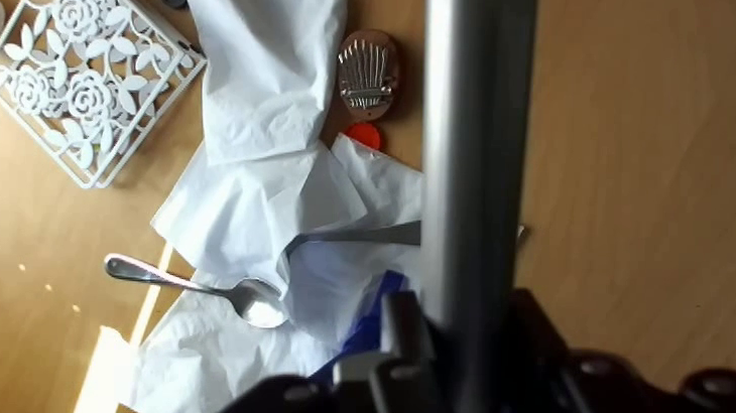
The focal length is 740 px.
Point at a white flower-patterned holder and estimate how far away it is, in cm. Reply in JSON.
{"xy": [93, 64], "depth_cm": 63.1}
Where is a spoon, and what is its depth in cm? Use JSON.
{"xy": [254, 296], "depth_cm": 62.9}
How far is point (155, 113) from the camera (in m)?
0.64
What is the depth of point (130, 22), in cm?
61.3
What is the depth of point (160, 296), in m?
0.68
